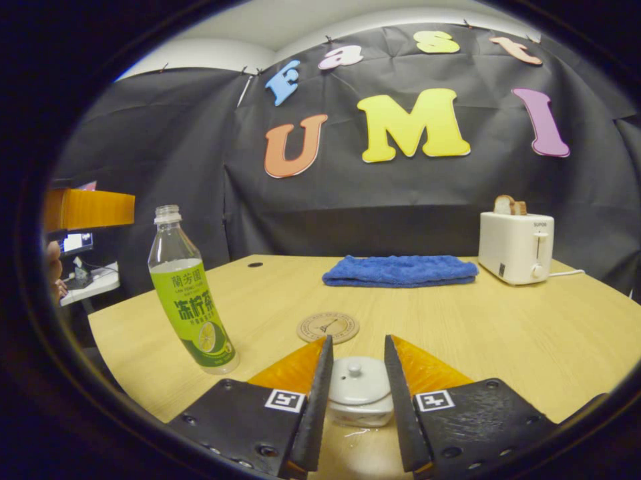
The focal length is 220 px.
Query: what is distance of point 447,220 to the camera
I need it in m. Reply in plain English.
Result: The depth of point 447,220 is 0.521 metres.
Query: How far from the camera would you say point 239,123 is, in m? Reply in plain English.
Result: The distance from the camera to point 239,123 is 0.999 metres.
Query: Report the depth value at point 533,287. I need it in m. Reply in plain English.
Result: The picture puts point 533,287 at a depth of 0.246 metres.
Query: Work out how far point 289,274 is from the camera's viewpoint. I need it in m. Reply in plain English.
Result: Along the camera's viewing axis, point 289,274 is 0.594 metres out.
Query: Checking: how far is point 356,107 from my camera right now, in m? Reply in plain English.
Result: Relative to the camera, point 356,107 sits at a depth of 0.640 metres.
Query: I'd like the distance from the camera to point 395,232. I need it in m. Reply in plain English.
Result: In this image, the depth of point 395,232 is roughly 0.612 metres.
Query: How far away from the viewer does point 530,266 sit, in m? Reply in plain English.
Result: The camera's distance to point 530,266 comes out to 0.253 metres.
Query: Determine the distance from point 447,220 to point 530,266. I need it in m. Reply in plain English.
Result: The distance of point 447,220 from point 530,266 is about 0.296 metres.
